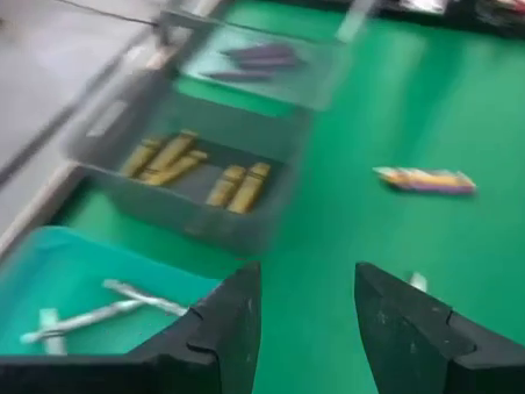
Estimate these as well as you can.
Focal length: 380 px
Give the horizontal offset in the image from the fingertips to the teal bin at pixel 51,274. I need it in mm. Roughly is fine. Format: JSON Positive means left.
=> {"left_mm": 205}
